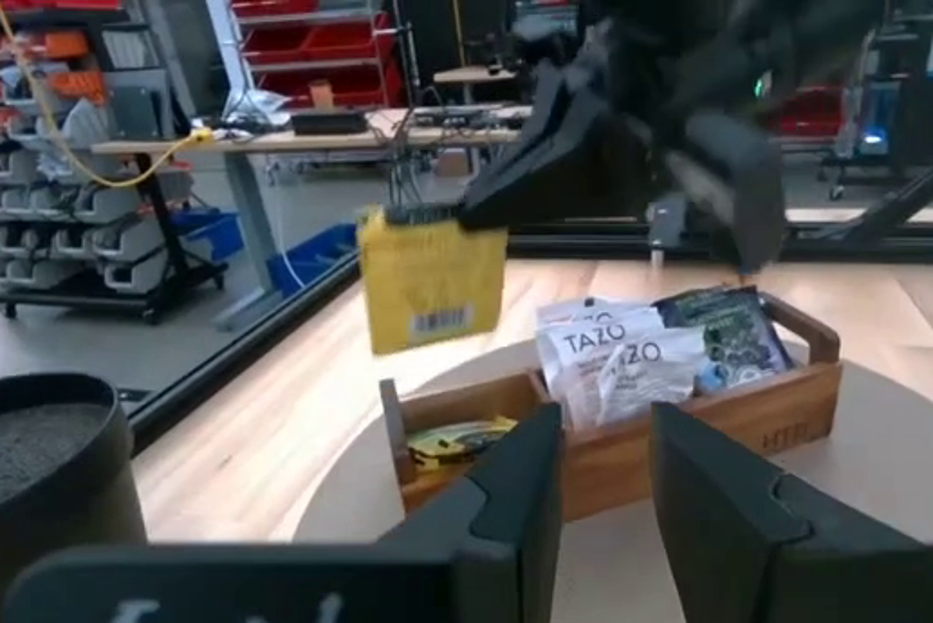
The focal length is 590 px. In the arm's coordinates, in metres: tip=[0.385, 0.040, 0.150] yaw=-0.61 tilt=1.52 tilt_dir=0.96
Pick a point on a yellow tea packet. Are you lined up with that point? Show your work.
Yellow tea packet: pixel (437, 284)
Where the gripper would land, going straight down: below the picture
Error right in the picture ≈ -0.063 m
Error up in the picture ≈ 0.151 m
Picture right, in the arm's axes = (cos(yaw), sin(yaw)) = (cos(-0.61), sin(-0.61)) = (0.820, -0.573)
Picture up, in the arm's axes = (-sin(yaw), cos(yaw)) = (0.573, 0.820)
Move = error right × picture right + error up × picture up = -0.063 × (0.820, -0.573) + 0.151 × (0.573, 0.820) = (0.035, 0.160) m
Target = tip + move = (0.385, 0.040) + (0.035, 0.160) = (0.420, 0.200) m
Length of the move = √(0.035² + 0.160²) = 0.164 m
Lined up (within 0.02 m)? 0.164 ≥ 0.02, so no
